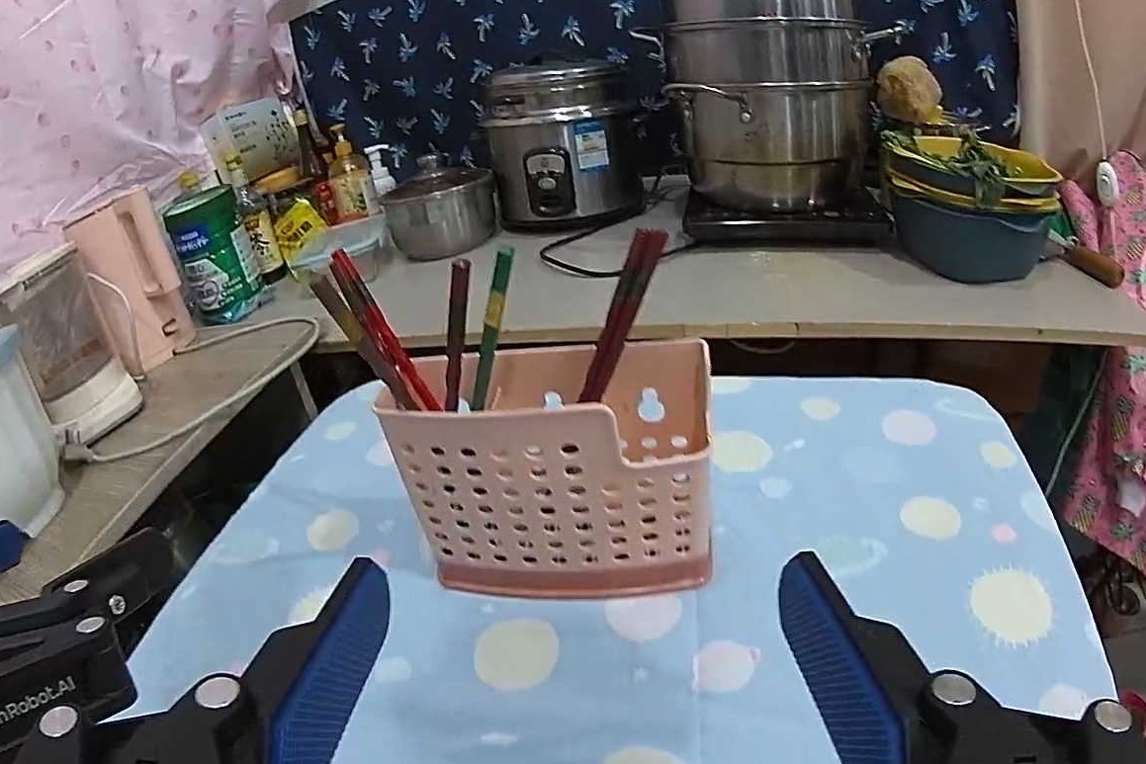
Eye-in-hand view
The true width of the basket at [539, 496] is 176 mm.
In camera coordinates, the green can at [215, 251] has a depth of 788 mm.
